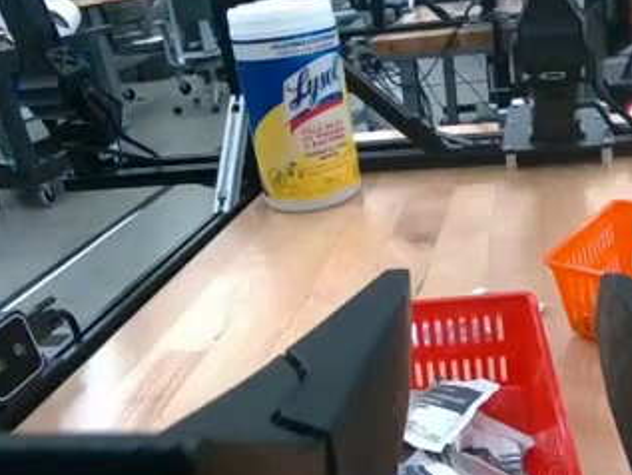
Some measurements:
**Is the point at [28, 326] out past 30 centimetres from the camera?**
yes

